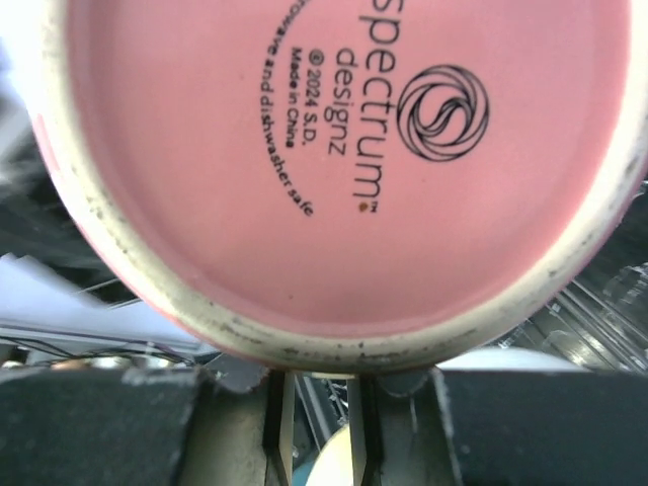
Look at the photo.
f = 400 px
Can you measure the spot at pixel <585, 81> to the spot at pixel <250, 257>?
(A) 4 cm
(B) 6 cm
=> B
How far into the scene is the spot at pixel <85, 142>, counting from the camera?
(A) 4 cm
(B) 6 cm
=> B
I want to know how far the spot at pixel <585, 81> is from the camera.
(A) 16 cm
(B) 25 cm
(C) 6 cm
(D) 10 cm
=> C
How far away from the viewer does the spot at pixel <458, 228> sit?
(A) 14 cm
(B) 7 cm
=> B
